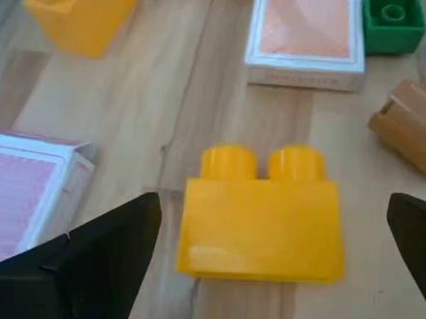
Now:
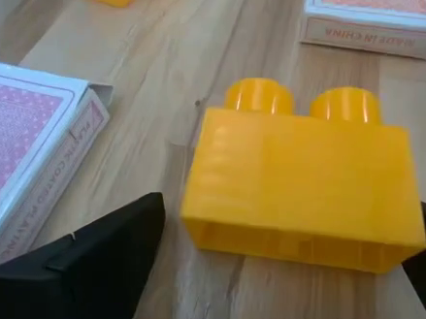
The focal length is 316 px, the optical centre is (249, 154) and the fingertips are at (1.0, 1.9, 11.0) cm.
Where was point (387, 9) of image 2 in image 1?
[314, 55]
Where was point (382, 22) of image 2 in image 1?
[310, 68]
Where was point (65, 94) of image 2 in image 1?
[57, 160]
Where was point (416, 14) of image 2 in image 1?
[338, 58]
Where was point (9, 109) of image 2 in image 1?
[15, 175]
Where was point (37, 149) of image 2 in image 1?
[42, 209]
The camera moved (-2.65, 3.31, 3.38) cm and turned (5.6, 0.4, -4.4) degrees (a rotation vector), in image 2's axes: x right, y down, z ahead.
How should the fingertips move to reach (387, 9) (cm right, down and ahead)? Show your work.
In image 1: (314, 55)
Lens distortion: small
Corrected for the turn = (314, 55) rotated by (-5.6, -0.4, 4.4) degrees = (316, 93)
Disparity in y = 93 − 9 = 84 px
Pixels from centre = 93 − 154 = -61 px
Depth = (focal length × move down − pixels from centre × move ahead) ÷ disparity = (316 × 3.31 − (-61) × 3.38) ÷ 84 = (1045.96 − (-206.18)) ÷ 84 = 1252.14 ÷ 84 = 14.9 cm
Right of the camera = (x − centre x) × depth ÷ focal length = (387 − 249) × 14.9 ÷ 316 = 6.5 cm
Down from the camera = (y − centre y) × depth ÷ focal length = (9 − 154) × 14.9 ÷ 316 = -6.8 cm
Offset = (right, down, depth) − fingertips = (6.5, -6.8, 14.9) − (1.0, 1.9, 11.0) = (5.5, -8.7, 3.9) cm
Would the fingertips close on that exact spot? no
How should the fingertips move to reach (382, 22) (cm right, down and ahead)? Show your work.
In image 1: (310, 68)
Lens distortion: small
Corrected for the turn = (310, 68) rotated by (-5.6, -0.4, 4.4) degrees = (312, 105)
Disparity in y = 105 − 22 = 83 px
Pixels from centre = 105 − 154 = -49 px
Depth = (focal length × move down − pixels from centre × move ahead) ÷ disparity = (316 × 3.31 − (-49) × 3.38) ÷ 83 = (1045.96 − (-165.62)) ÷ 83 = 1211.58 ÷ 83 = 14.6 cm
Right of the camera = (x − centre x) × depth ÷ focal length = (382 − 249) × 14.6 ÷ 316 = 6.1 cm
Down from the camera = (y − centre y) × depth ÷ focal length = (22 − 154) × 14.6 ÷ 316 = -6.1 cm
Offset = (right, down, depth) − fingertips = (6.1, -6.1, 14.6) − (1.0, 1.9, 11.0) = (5.1, -8.0, 3.6) cm
Would the fingertips close on that exact spot? no
